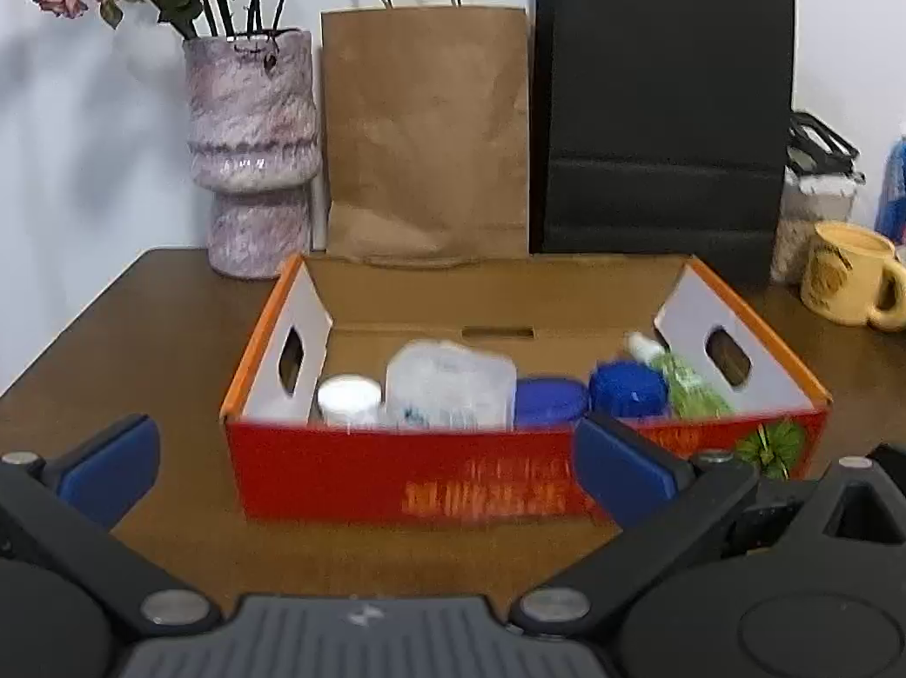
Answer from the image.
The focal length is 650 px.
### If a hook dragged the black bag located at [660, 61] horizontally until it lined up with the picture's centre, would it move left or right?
left

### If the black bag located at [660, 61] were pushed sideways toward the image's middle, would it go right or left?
left

